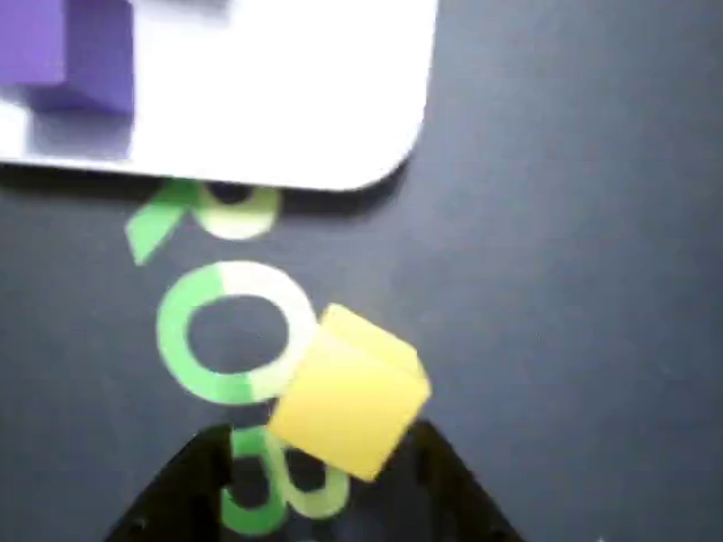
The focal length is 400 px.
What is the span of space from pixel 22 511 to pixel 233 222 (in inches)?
4.29

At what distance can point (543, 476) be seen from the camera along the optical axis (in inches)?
4.68

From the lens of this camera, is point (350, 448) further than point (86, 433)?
No

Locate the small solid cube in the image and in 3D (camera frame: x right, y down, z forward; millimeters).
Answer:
[348, 395], at (-2, 24, 76)

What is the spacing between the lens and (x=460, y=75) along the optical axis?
9.8 cm

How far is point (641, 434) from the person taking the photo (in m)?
0.117

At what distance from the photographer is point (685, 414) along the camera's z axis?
11.6cm

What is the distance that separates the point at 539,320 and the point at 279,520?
0.096 m

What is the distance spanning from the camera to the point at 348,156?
0.100 meters

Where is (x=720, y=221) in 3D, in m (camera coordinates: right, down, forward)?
(0.100, -0.014, 0.110)

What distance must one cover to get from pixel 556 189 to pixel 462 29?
0.152 ft

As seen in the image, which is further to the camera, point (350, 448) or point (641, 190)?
point (641, 190)

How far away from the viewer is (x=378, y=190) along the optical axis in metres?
0.102

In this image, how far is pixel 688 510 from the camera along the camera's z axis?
4.82 inches

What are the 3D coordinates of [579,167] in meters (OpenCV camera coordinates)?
(0.057, -0.027, 0.105)

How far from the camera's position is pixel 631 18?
0.099m

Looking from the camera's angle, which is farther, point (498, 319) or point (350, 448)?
point (498, 319)

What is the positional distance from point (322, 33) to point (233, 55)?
0.071 feet
